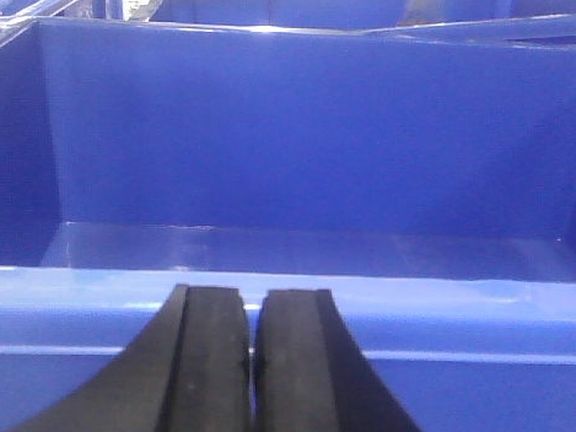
please estimate depth for the point at (489, 338)
Round it. Write numbers in words.
Answer:
eighteen centimetres
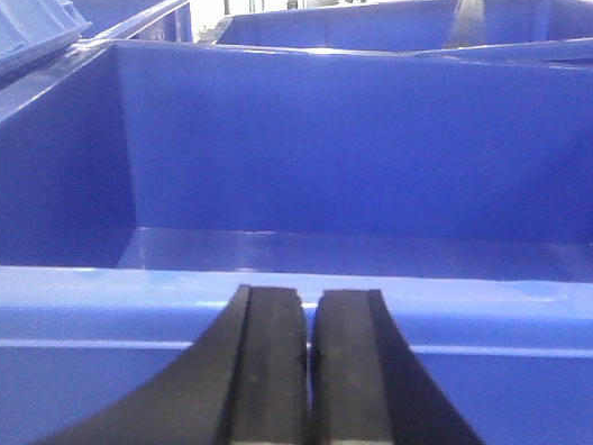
please estimate depth for the point at (254, 21)
Round it. Write numbers in words.
Answer:
eighty-one centimetres
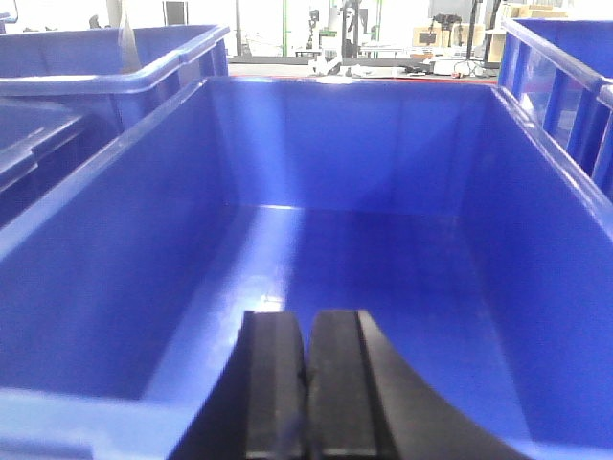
please estimate depth for the point at (184, 436)
Round it. Write numbers in words.
Answer:
eight centimetres
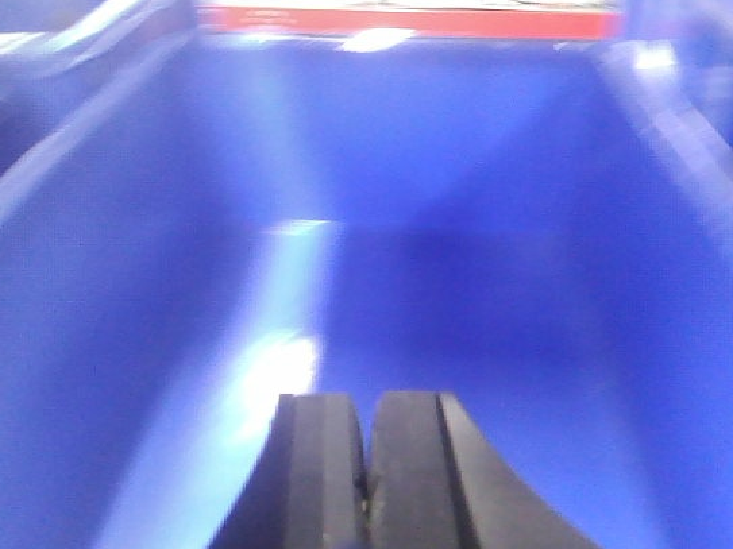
please estimate depth for the point at (111, 383)
Round it. Write numbers in words.
Answer:
forty centimetres
